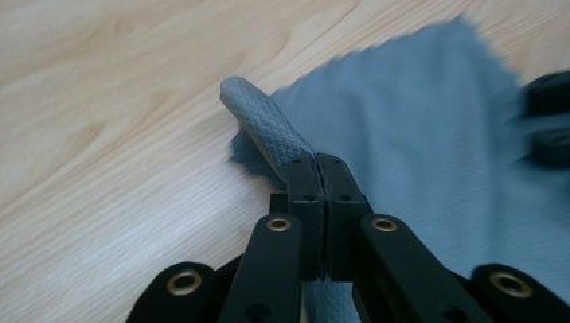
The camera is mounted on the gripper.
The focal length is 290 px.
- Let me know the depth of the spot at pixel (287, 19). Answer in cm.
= 18.7
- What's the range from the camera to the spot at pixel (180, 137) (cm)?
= 14.5
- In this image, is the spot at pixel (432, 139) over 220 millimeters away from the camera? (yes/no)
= No
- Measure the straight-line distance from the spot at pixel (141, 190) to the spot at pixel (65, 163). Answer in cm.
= 4.0
